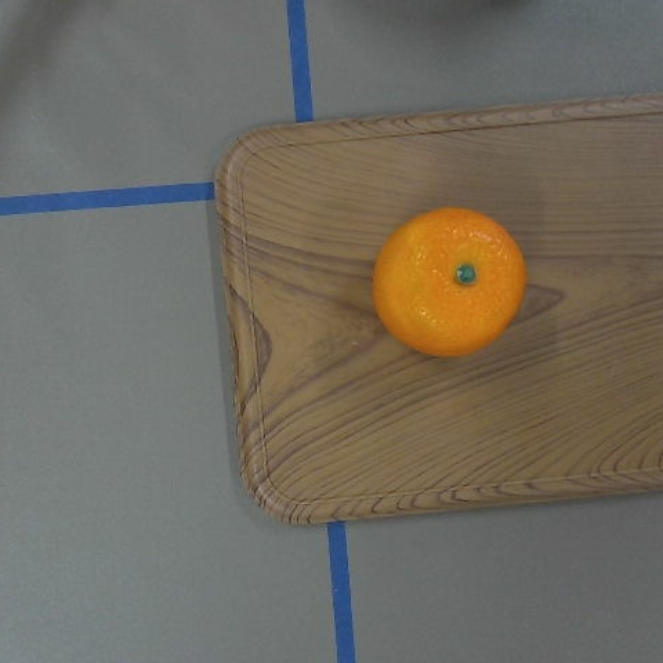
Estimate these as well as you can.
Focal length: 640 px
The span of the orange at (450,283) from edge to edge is 2.7 in.
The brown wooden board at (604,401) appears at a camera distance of 13.9 in.
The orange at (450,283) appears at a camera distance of 11.8 in.
